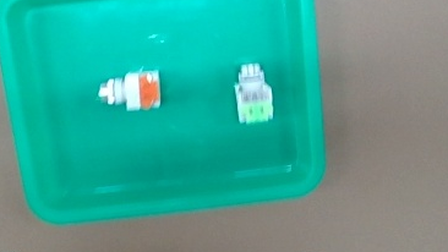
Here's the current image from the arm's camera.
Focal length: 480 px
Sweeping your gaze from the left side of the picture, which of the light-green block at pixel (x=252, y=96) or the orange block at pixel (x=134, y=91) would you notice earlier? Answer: the orange block
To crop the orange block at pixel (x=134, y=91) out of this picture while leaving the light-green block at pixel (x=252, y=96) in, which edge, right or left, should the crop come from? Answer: left
